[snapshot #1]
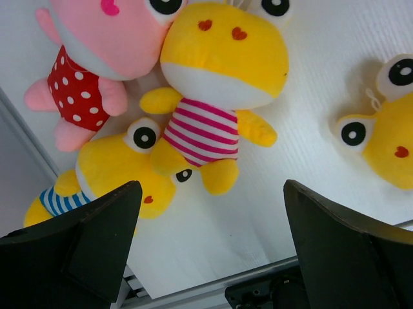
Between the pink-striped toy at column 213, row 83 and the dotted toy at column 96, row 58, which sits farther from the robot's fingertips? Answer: dotted toy
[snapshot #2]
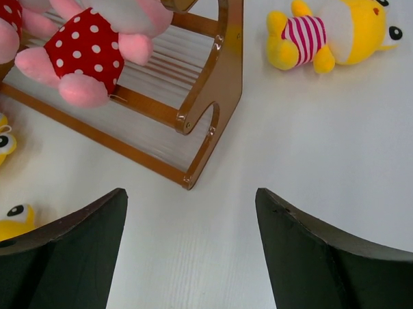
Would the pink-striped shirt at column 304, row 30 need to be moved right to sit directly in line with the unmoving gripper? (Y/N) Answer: N
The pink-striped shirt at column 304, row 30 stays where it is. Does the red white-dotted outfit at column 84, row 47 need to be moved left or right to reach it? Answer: right
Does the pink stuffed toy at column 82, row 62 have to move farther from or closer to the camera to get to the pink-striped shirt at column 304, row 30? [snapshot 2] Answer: farther
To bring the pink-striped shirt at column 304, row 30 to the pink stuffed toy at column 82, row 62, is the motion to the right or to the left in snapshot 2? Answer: left
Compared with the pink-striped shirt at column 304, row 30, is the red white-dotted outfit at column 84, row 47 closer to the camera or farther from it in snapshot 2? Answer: closer
